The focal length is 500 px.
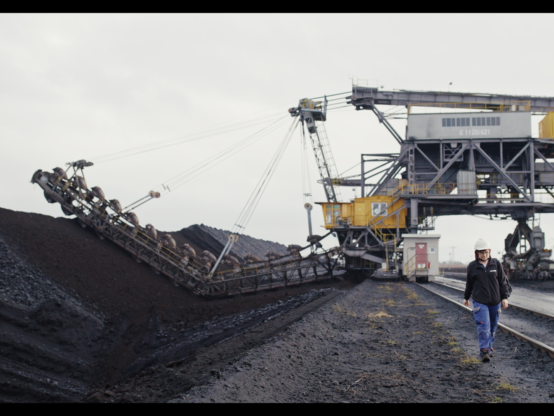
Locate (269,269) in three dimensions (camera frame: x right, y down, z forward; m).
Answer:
(-0.32, 2.91, 23.53)

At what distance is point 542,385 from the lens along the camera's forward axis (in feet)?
17.3

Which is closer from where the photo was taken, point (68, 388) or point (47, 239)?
point (68, 388)

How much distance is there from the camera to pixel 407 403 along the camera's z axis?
4.63m

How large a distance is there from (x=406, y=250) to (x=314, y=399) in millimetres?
21975

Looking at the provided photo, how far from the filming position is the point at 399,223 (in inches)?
1158

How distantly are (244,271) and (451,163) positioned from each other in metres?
14.3

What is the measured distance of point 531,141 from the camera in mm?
28567

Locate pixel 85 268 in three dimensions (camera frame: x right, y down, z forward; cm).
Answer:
(-686, 218, 1822)

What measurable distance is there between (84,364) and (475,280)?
395 inches

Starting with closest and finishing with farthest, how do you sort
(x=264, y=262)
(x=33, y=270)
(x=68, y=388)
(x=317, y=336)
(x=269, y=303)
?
(x=317, y=336)
(x=68, y=388)
(x=33, y=270)
(x=269, y=303)
(x=264, y=262)

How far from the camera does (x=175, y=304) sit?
65.1 feet

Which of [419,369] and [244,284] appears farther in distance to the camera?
[244,284]

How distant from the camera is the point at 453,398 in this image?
4.78 meters

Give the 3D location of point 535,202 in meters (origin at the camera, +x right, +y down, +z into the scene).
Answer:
(15.39, -0.31, 29.11)

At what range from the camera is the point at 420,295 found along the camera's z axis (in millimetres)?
17740

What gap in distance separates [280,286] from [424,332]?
48.4ft

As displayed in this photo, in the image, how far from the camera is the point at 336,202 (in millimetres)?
29363

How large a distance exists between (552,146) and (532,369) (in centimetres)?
2760

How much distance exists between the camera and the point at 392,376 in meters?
5.83

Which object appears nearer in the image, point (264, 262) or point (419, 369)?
point (419, 369)

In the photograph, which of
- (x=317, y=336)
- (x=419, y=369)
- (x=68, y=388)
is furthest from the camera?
(x=68, y=388)

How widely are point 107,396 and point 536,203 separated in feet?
94.1
